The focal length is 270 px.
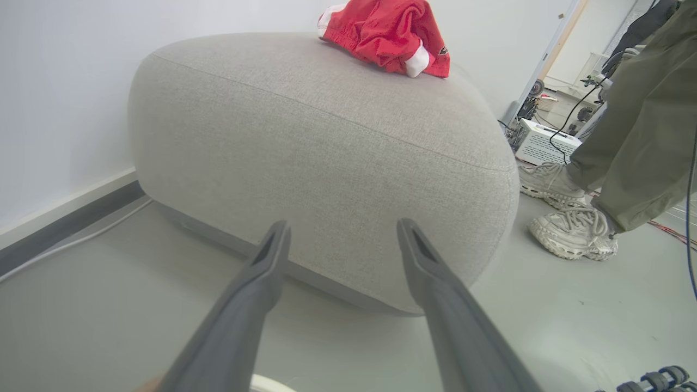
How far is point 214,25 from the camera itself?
58.2 centimetres

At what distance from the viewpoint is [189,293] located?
442 mm

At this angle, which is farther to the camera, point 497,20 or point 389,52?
point 497,20

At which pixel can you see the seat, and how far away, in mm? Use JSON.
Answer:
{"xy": [326, 136], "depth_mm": 298}

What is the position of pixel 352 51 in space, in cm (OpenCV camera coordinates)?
(0.3, -24.3, 40.1)

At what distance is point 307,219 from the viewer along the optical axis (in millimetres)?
343

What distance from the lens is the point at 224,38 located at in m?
0.377

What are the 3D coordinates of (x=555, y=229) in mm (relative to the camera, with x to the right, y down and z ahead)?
(597, 58, 752)

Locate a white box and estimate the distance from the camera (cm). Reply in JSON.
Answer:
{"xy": [544, 142], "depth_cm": 118.8}

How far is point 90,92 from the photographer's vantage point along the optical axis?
41.7cm

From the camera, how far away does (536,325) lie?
554 mm

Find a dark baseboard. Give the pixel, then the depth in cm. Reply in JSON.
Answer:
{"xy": [66, 221], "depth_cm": 45.2}

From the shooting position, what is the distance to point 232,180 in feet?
1.150

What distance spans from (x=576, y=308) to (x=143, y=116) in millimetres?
943

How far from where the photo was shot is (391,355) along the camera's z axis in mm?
440

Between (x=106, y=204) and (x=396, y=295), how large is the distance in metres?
0.593

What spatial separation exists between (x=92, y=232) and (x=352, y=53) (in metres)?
0.575

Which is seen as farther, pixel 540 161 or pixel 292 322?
pixel 540 161

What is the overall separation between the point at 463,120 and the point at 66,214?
0.678 metres

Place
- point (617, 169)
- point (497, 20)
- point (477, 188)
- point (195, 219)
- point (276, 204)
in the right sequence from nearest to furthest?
point (477, 188) → point (276, 204) → point (195, 219) → point (617, 169) → point (497, 20)
